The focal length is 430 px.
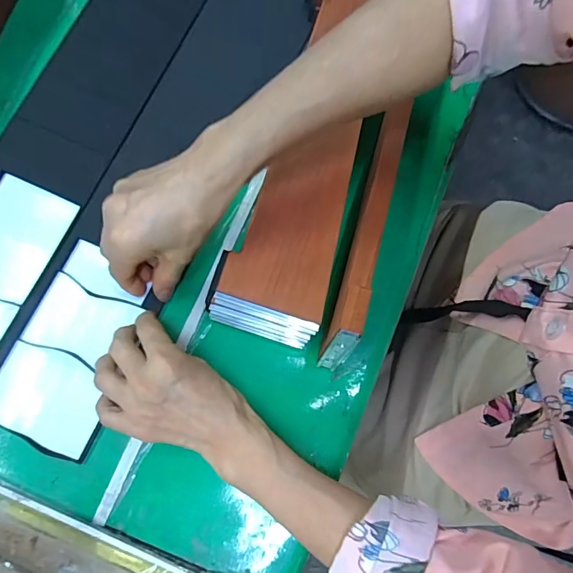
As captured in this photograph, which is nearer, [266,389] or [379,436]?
[266,389]

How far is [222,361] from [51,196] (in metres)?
0.205

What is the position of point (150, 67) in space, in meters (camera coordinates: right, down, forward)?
(-0.123, -0.189, 0.409)

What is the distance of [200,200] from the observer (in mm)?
280

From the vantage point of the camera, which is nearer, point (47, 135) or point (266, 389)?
point (266, 389)

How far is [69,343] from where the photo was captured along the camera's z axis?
32.5 centimetres

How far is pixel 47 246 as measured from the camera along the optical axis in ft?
1.162

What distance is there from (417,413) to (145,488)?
0.291 metres

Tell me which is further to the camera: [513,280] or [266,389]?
[513,280]

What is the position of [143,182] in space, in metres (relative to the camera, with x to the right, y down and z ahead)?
(-0.095, -0.065, 0.288)

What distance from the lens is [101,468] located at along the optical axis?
30.0cm

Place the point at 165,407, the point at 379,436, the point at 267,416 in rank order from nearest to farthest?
1. the point at 165,407
2. the point at 267,416
3. the point at 379,436

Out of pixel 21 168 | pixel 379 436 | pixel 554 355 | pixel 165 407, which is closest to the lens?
pixel 554 355

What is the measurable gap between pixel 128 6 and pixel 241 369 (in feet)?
1.160

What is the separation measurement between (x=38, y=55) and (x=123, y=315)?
0.274 metres

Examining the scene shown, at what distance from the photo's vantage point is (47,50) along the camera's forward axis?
0.431 metres

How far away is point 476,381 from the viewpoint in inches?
15.55

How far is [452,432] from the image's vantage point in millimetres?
399

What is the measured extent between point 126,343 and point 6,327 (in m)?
0.117

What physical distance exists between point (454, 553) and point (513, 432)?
15.3 centimetres

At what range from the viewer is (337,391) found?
13.13 inches

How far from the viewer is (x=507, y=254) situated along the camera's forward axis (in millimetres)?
460

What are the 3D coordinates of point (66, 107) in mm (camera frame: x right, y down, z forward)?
(-197, -153, 395)
